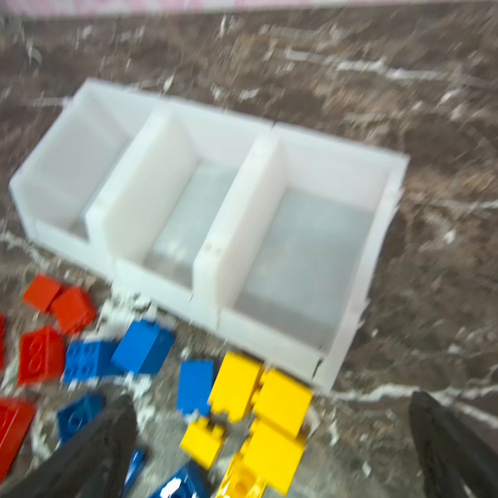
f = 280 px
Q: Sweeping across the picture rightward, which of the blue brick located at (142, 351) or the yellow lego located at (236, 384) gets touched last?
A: The yellow lego
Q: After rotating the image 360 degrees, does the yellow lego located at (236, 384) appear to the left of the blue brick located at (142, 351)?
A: No
